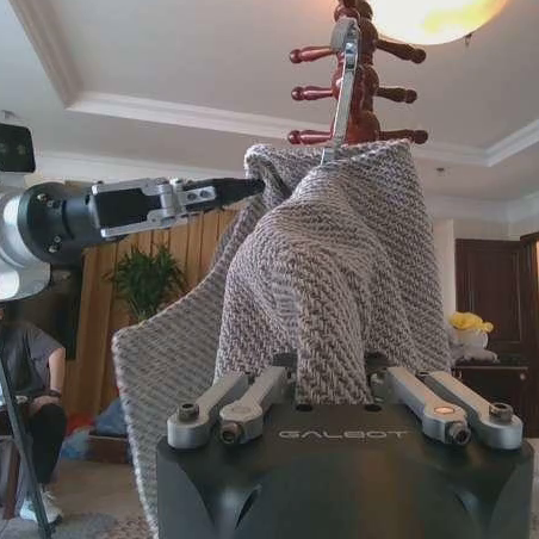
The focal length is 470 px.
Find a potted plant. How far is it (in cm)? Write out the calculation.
Location: (147, 279)
Edge pixels: (120, 299), (173, 256)
Apparent size = sqrt((173 - 120)^2 + (299 - 256)^2) = 68 px
True size ≈ 62.3 cm
Depth = focal length * true size / apparent size = 470 * 62.3 / 68 = 430.6 cm
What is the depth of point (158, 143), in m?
3.93
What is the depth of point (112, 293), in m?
4.69
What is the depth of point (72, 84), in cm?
318.6
